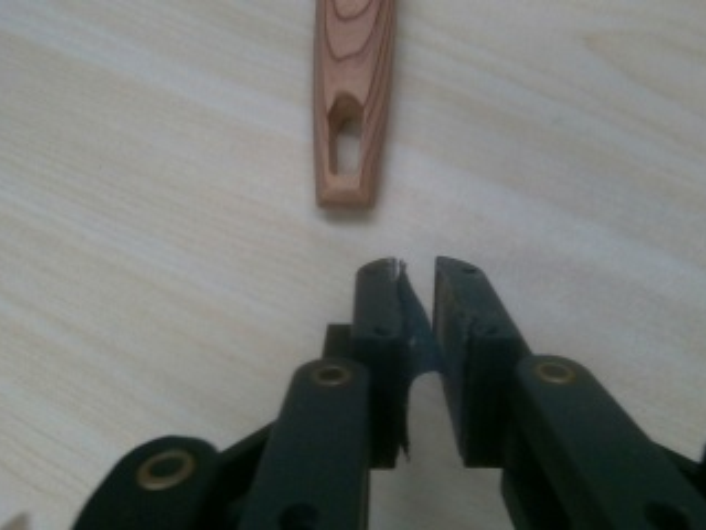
The reddish wooden handle located at (351, 100) appears at a camera distance of 136 millimetres.
Along the camera's viewing axis, the surface at (153, 259) is 147 millimetres out.
Depth-wise, of the surface at (535, 202) and the surface at (587, 376), the nearer is the surface at (587, 376).
The estimated depth of the surface at (415, 25) from the camera is 152 millimetres.
